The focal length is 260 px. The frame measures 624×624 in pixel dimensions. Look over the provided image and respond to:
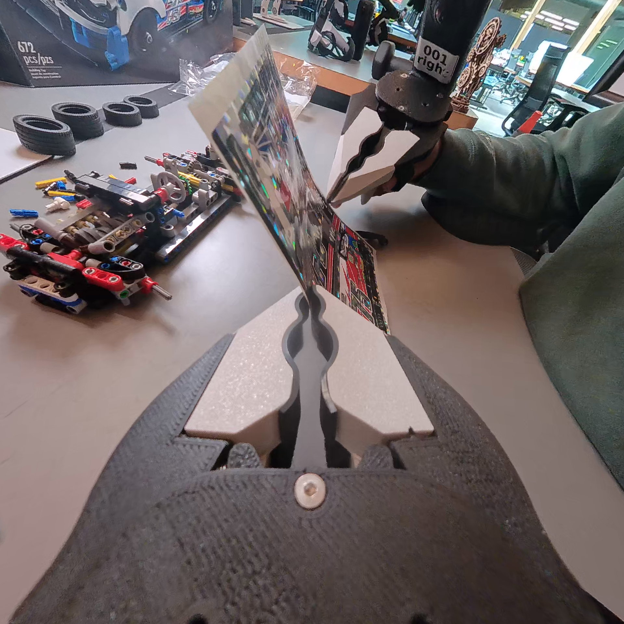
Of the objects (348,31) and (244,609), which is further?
(348,31)

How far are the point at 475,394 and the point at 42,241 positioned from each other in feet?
1.084

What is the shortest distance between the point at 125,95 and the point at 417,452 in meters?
0.609

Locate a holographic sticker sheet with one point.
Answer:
(290, 189)

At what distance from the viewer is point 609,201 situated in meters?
0.243

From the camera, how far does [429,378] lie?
0.079 metres

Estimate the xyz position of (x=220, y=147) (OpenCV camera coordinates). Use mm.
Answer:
(-28, -50, 79)

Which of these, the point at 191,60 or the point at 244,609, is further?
the point at 191,60

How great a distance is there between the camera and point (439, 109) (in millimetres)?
246

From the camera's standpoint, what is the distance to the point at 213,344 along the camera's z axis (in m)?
0.185

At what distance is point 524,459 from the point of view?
0.181m

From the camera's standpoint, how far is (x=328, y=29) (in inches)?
25.88

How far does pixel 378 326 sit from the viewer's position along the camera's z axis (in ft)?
0.722

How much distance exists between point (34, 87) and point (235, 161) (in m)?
0.529

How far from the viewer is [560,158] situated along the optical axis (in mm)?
342

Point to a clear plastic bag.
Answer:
[297,81]

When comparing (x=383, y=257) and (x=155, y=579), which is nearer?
(x=155, y=579)

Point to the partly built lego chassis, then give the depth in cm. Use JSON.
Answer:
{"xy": [111, 229], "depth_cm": 19.0}

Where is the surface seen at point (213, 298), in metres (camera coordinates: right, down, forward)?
(-0.079, -0.011, 0.210)

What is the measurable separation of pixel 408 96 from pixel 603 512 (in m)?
0.358
